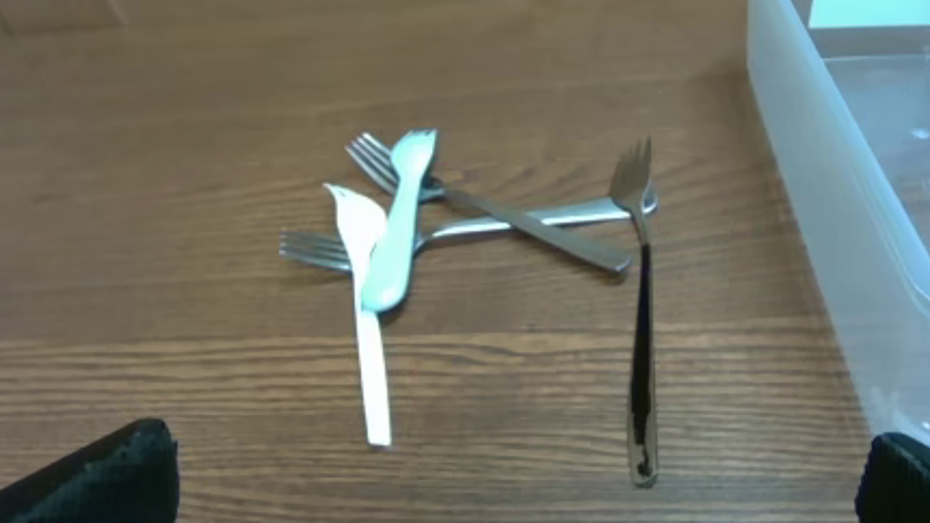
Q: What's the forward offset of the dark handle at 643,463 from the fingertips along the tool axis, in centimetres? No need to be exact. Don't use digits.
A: Twelve centimetres.
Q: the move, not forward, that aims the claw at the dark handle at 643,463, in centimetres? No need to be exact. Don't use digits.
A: Four centimetres to the right, thirteen centimetres down.
